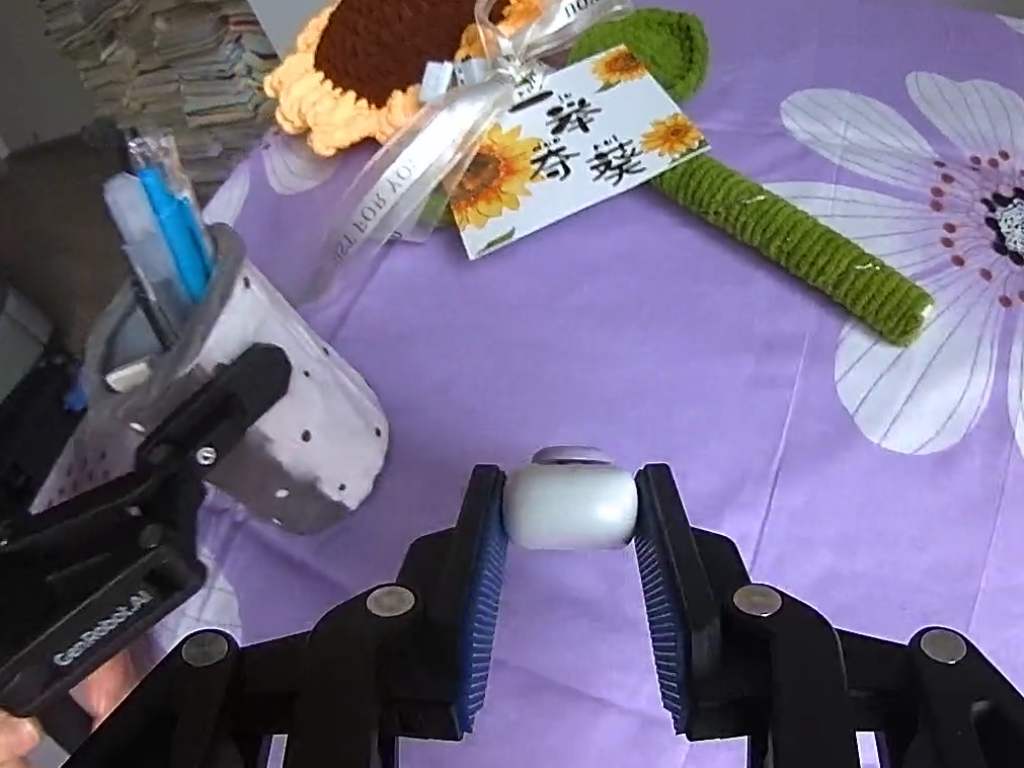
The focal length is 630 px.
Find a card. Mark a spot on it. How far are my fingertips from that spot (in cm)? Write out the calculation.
Where the fingertips would meet: pixel (574, 493), depth ≈ 12.9 cm
Card: pixel (600, 129), depth ≈ 26.4 cm
Forward = object depth − fingertip depth = 26.4 − 12.9 = 13.5 cm
Right of the fingertips ≈ 1.2 cm
Down from the fingertips ≈ -12.0 cm
Straight-line distance = √(forward² + right² + down²) = √(13.5² + 1.2² + (-12.0)²) = 18.1 cm
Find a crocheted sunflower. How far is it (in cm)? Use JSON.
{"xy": [346, 83], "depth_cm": 32.5}
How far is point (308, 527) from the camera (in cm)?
20.9
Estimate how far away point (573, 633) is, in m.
0.176
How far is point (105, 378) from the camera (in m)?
0.151
